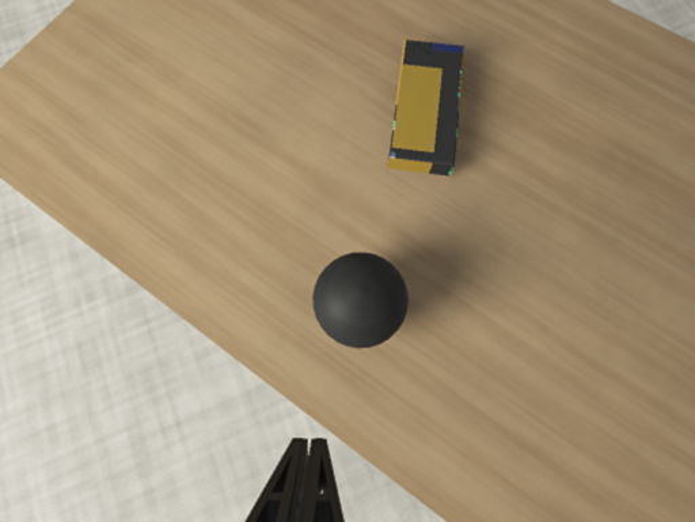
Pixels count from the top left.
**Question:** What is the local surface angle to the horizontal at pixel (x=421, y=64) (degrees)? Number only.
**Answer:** 0

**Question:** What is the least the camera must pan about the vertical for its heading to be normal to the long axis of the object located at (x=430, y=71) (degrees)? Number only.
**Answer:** 82

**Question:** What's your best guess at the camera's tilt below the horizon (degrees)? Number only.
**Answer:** 75

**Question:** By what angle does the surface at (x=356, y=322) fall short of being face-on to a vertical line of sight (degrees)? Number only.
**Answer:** 37

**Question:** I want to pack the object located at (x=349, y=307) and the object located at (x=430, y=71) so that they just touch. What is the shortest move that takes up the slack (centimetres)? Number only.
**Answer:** 5.7

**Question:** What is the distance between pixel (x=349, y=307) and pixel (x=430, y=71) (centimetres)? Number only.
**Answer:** 14.5

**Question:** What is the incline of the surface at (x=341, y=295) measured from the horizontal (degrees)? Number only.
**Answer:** 23

